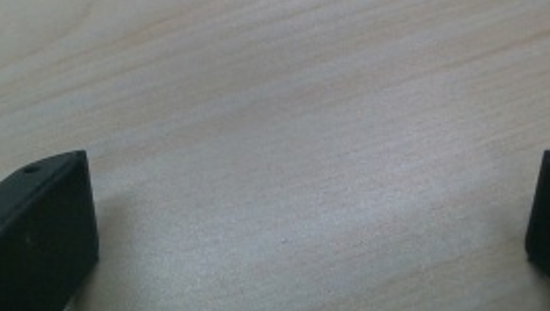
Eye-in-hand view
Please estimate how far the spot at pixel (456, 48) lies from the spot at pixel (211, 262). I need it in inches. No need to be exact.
4 inches

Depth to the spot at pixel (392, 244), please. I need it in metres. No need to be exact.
0.12 metres

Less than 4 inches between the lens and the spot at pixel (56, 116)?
no

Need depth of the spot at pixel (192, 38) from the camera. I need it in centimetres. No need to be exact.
14 centimetres

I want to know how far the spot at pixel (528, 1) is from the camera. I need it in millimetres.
145 millimetres

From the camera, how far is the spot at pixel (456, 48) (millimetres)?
137 millimetres

